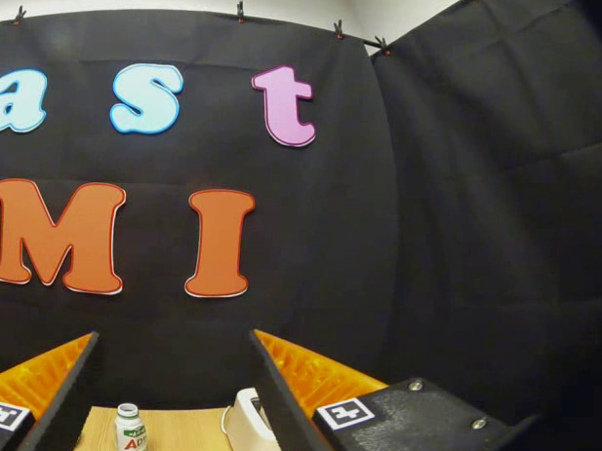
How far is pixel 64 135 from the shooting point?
589mm

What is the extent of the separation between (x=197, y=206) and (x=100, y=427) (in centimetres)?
69.4

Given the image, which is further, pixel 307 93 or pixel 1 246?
pixel 307 93

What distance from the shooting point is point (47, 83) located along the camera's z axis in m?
0.554

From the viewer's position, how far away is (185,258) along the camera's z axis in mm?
726

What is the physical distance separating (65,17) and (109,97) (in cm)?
43.7

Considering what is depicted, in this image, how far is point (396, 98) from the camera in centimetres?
105.6

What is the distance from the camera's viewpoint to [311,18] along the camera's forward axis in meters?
1.443

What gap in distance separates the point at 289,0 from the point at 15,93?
5.239 ft

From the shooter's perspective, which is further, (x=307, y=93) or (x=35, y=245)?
(x=307, y=93)

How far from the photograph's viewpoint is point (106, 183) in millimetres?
639

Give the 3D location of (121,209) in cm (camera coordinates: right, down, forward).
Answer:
(-42.7, -3.9, 65.6)

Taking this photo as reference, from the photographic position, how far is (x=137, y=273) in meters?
0.673

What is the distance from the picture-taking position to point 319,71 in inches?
37.53

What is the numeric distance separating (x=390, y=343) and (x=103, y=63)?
4.316 ft

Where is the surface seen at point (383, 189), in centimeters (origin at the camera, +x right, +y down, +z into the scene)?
(28.0, -12.3, 100.3)
